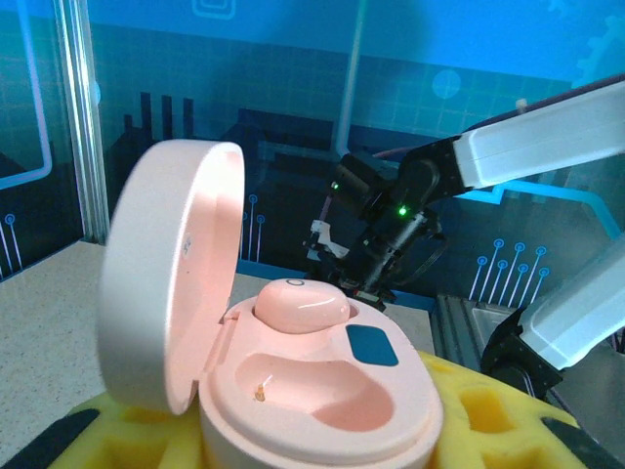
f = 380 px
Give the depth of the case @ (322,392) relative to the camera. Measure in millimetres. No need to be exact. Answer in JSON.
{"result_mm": 71}

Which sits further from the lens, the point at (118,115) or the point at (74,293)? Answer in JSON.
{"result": "point at (118,115)"}

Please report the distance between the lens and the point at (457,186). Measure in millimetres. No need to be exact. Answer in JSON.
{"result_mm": 370}

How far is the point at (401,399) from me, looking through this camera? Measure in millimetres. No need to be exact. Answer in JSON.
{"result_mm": 65}

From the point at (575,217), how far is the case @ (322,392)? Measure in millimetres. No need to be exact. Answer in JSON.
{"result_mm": 723}

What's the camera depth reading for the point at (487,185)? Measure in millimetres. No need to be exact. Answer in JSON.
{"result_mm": 360}

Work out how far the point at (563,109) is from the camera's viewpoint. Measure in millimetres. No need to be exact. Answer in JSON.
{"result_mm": 312}

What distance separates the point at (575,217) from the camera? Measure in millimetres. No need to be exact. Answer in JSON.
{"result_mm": 638}

